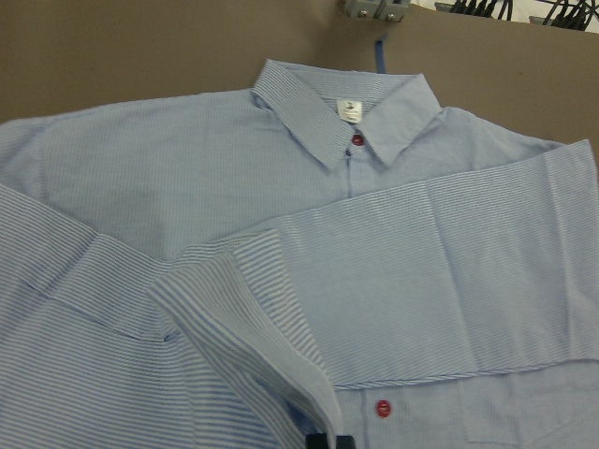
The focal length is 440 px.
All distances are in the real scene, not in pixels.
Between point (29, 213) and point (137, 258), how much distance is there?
3.30 inches

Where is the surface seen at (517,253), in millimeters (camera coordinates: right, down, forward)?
(213, 26, 426)

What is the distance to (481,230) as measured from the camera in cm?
42.4

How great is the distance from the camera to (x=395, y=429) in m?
0.338

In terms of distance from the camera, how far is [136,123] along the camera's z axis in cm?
36.6

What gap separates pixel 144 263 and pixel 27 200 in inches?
3.83

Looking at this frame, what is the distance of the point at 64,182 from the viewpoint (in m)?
0.335

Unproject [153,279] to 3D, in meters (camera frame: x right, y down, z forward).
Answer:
(-0.110, 0.039, 0.329)

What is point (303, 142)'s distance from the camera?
39.8 cm

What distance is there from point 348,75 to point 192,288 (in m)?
0.316

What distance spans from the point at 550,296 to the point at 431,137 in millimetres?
193

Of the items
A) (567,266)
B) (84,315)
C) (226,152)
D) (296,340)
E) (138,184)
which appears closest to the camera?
(296,340)

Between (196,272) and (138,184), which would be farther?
(138,184)

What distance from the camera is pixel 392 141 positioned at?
42.2 cm

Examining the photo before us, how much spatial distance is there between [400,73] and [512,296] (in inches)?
9.98

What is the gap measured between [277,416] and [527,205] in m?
0.373

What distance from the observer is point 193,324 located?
0.200m

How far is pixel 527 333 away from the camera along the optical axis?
0.395 m

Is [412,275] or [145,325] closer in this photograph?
[145,325]

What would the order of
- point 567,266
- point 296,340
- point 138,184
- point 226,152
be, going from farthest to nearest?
point 567,266, point 226,152, point 138,184, point 296,340

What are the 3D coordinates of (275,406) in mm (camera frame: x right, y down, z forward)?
(-11, 78, 190)

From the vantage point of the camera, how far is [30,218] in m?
0.320

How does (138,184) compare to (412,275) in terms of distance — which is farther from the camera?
(412,275)
